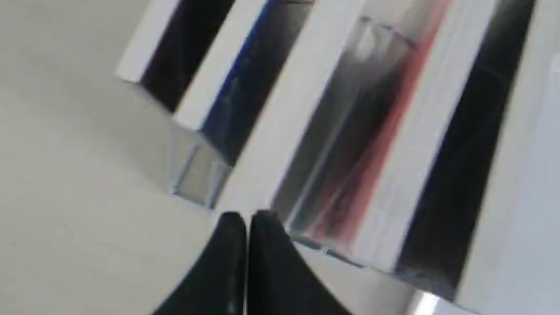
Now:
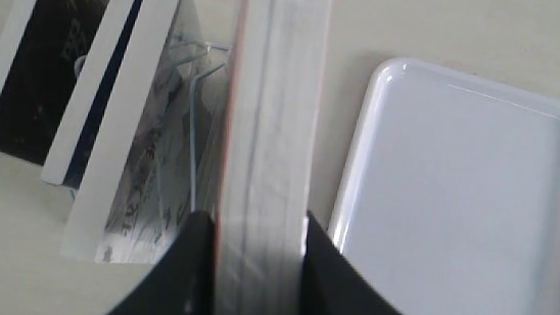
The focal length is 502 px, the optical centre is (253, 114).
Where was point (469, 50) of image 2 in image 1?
out of view
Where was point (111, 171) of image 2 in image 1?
[288, 142]
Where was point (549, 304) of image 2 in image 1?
out of view
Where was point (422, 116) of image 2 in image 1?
out of view
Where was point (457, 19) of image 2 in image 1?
out of view
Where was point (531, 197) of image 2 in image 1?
out of view
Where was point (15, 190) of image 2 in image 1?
[103, 138]
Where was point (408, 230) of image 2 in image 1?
[531, 248]
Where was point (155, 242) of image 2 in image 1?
hidden
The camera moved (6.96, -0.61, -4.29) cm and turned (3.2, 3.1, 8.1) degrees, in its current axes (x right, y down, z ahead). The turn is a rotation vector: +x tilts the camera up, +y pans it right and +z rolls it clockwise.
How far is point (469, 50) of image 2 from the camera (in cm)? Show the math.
Match in image 1: out of view, so can't triangulate
Estimated depth ≈ 47.6 cm
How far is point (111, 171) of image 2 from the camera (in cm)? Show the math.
Match in image 1: (288, 142)
Lens distortion: small
Corrected for the turn = (288, 142) rotated by (-3.2, -3.1, -8.1) degrees = (267, 167)
Parallax in x = 267 - 111 = 156 px
Pixels from centre = 267 - 253 = 14 px
Depth = (focal length · move right - pixels from centre · move ahead) / parallax = (502 · 6.96 - 14 · (-4.29)) / 156 = (3493.92 - (-60.06)) / 156 = 3553.98 / 156 = 22.8 cm
